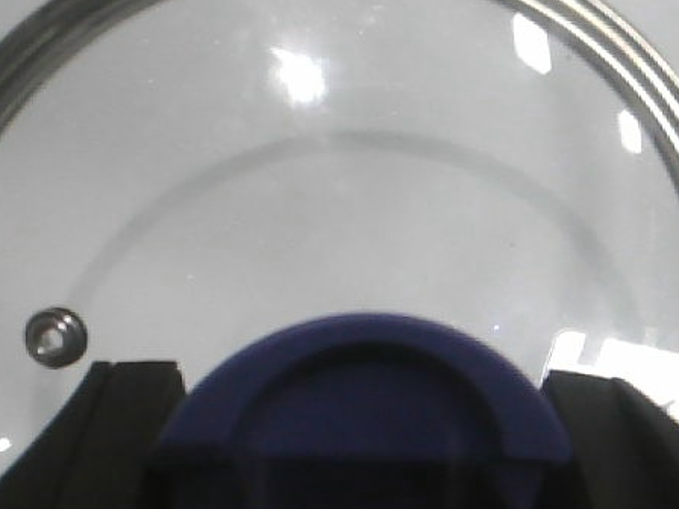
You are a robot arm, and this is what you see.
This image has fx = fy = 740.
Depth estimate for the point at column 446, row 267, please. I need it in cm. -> 19.6
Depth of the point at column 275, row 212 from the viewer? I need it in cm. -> 19.6
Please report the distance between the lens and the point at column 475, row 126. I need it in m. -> 0.190
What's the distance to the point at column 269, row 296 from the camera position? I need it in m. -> 0.199
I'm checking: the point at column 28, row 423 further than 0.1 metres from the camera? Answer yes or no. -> yes
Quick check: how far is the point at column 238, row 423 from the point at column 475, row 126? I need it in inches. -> 4.8
